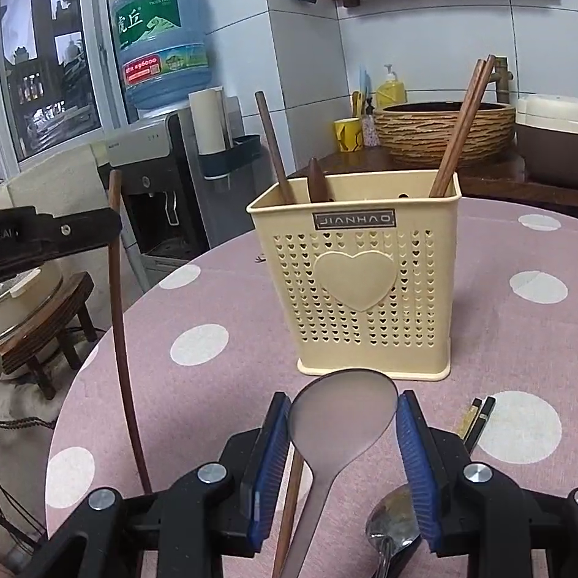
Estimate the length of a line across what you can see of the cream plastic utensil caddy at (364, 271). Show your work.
True span ~ 13.0 cm
Opposite edges: (269, 266), (453, 276)
Apparent span = sqrt((453 - 269)**2 + (276 - 266)**2) = 184 px
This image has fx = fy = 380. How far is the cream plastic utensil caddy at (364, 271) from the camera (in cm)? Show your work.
Depth = focal length * true span / apparent span = 380 * 13.0 / 184 = 26.8 cm
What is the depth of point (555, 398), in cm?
25.9
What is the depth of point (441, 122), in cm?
74.9
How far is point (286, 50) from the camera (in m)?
0.863
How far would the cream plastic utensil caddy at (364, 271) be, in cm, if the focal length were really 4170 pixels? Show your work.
Depth = focal length * true span / apparent span = 4170 * 13.0 / 184 = 294.6 cm
